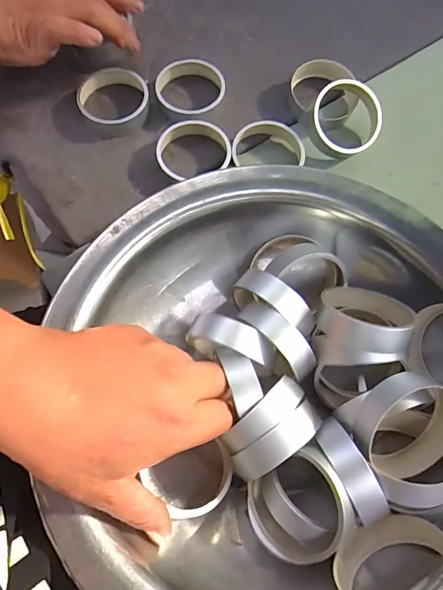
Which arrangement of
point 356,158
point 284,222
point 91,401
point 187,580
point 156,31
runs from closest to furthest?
point 91,401, point 187,580, point 284,222, point 356,158, point 156,31

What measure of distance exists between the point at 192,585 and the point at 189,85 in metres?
0.412

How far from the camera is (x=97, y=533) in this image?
0.226 metres

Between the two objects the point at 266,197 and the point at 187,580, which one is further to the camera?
the point at 266,197

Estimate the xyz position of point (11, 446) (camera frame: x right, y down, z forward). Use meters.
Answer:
(-0.099, 0.072, 0.190)

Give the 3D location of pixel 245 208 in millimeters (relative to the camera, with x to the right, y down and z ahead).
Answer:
(18, -66, 307)

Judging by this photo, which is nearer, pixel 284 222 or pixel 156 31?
pixel 284 222

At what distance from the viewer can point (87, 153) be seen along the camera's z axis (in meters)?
0.373

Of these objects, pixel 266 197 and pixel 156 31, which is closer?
pixel 266 197

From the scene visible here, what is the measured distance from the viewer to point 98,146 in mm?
376

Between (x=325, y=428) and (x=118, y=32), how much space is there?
0.370 meters

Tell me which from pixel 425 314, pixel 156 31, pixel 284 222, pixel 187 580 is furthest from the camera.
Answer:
pixel 156 31

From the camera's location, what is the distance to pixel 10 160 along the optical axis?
1.233ft

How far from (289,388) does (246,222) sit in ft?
0.425

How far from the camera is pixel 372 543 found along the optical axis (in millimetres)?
255

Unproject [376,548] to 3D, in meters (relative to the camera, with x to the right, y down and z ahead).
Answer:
(0.098, 0.160, 0.254)

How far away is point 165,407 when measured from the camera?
20.6 cm

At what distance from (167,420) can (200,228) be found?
0.501ft

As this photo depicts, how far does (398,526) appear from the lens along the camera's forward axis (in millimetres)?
251

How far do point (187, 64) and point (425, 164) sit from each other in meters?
0.241

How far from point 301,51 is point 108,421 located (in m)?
0.392

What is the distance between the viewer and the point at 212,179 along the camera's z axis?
297 mm

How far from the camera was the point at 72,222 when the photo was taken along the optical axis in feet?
1.161
